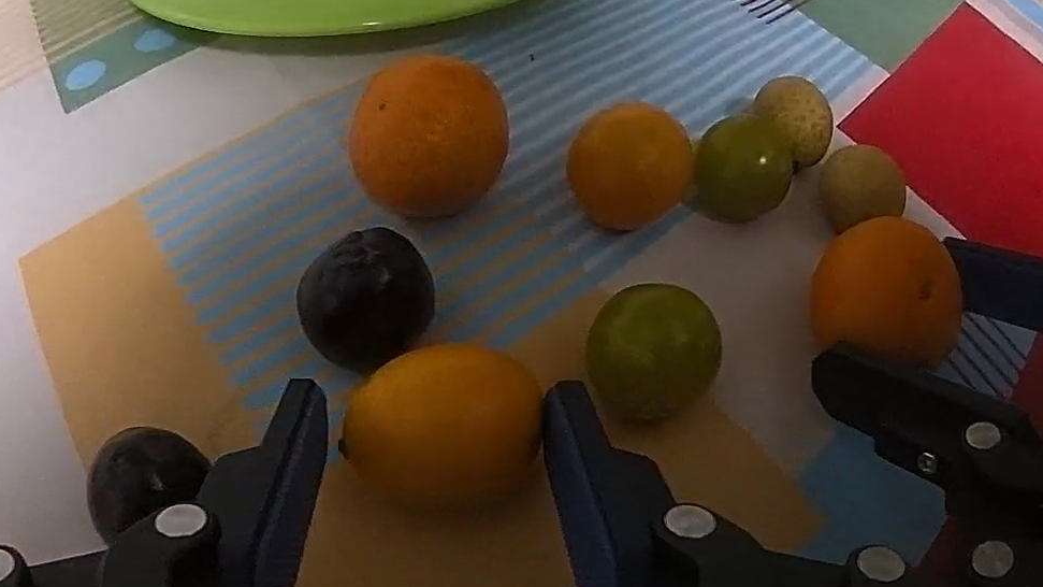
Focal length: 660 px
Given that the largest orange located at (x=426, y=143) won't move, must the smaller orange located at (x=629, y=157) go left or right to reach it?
Left
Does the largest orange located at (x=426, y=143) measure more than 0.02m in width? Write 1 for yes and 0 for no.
1
